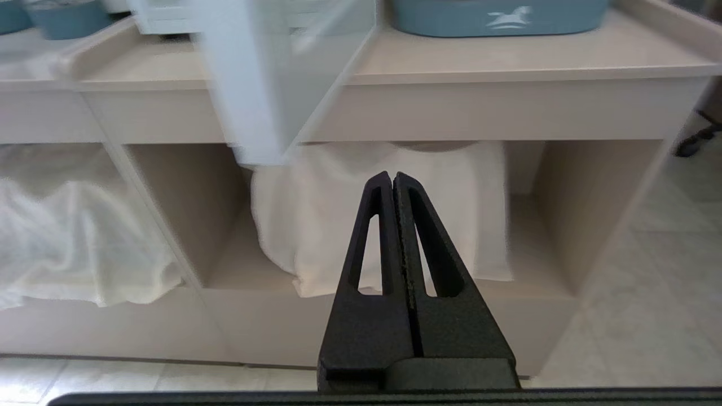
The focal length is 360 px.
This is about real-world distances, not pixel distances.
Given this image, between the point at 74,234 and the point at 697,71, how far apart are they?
114.9 centimetres

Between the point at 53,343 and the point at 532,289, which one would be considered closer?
the point at 532,289

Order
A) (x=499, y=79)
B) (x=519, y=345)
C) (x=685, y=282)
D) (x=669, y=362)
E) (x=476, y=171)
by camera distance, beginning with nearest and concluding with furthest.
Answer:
(x=499, y=79) < (x=476, y=171) < (x=519, y=345) < (x=669, y=362) < (x=685, y=282)

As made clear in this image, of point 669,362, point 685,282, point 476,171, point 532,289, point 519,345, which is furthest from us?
point 685,282

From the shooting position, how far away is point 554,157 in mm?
859

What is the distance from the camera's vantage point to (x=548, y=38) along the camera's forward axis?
0.530 metres

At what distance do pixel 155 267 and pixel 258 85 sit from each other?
0.755 metres

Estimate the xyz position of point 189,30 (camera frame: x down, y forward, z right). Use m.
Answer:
(-0.278, 0.595, -0.279)

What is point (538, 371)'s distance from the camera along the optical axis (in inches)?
38.66

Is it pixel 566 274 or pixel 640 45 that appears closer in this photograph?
pixel 640 45

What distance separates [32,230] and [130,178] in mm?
451

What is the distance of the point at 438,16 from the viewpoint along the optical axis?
537 mm

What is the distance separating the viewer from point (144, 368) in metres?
1.098

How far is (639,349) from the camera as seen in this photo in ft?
3.512

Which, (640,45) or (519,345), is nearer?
(640,45)

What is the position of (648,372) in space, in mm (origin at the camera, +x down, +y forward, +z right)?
(484, 1028, 815)

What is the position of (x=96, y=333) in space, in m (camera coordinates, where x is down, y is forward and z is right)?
(0.365, 1.007, -0.732)

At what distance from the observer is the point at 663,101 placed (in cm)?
47.0

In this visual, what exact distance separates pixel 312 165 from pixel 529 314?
1.895 ft

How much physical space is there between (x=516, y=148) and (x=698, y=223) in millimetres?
996

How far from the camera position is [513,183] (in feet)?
3.233

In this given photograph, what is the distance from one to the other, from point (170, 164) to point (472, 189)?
22.83 inches

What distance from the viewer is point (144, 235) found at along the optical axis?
32.89 inches
